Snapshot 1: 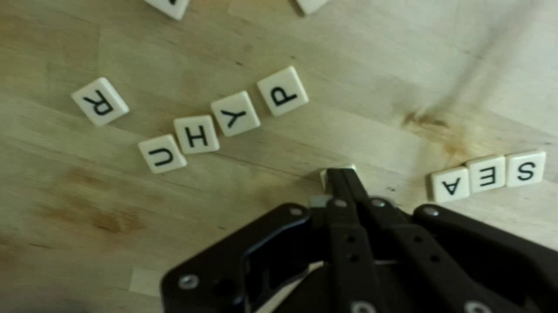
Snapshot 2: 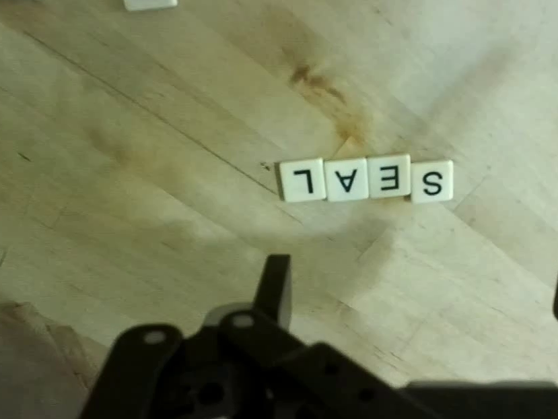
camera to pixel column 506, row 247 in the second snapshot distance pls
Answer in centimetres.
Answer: 22.8 cm.
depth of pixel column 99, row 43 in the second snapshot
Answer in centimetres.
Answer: Maybe 20.0 cm.
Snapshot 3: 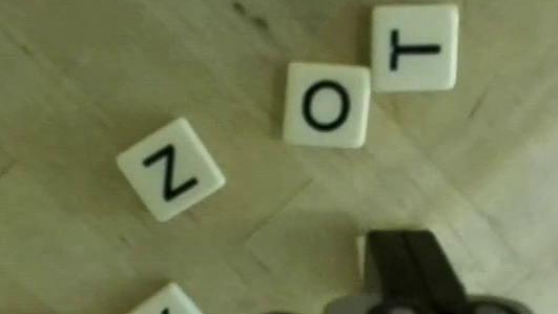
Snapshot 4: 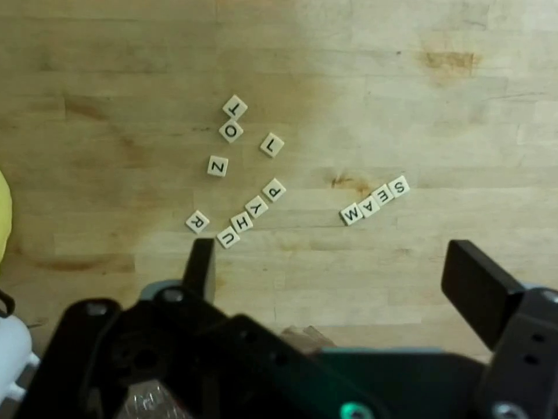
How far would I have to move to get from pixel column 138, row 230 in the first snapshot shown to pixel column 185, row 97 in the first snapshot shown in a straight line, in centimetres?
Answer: Somewhere around 9.1 cm.
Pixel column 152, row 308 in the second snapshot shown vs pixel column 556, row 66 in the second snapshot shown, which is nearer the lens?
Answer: Going with pixel column 556, row 66 in the second snapshot shown.
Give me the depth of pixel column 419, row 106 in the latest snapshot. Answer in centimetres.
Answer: About 45.2 cm from the camera.
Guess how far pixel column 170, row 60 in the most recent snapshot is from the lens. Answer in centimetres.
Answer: I'd estimate 40.6 cm.
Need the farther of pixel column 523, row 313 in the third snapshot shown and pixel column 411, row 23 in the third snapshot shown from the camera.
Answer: Farther: pixel column 411, row 23 in the third snapshot shown
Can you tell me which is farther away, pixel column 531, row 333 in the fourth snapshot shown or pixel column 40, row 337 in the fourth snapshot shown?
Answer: Pixel column 40, row 337 in the fourth snapshot shown is the more distant one.
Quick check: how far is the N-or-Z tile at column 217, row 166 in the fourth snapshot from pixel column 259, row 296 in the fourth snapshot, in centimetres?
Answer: About 15.6 cm apart.
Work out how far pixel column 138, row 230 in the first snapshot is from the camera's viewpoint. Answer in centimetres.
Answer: Depth: 19.2 cm.
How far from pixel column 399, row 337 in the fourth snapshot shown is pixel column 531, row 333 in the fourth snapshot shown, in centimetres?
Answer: The distance is about 44.8 cm.
